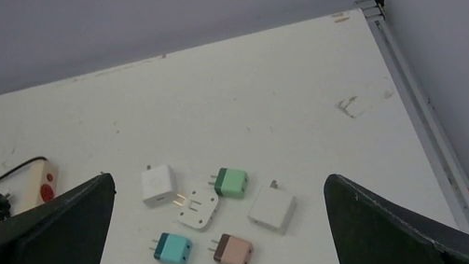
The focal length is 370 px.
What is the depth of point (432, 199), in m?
0.509
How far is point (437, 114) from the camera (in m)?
0.603
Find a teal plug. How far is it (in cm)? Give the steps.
Pixel: (173, 247)
Edge pixels: (156, 245), (190, 254)
Size in pixels = √((190 - 156)² + (254 - 245)²) = 35 px
Real size ≈ 5.2 cm
Distance from the camera = focal length · real size / size in pixels = 370 · 5.2 / 35 = 55.0 cm
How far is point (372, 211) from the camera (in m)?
0.102
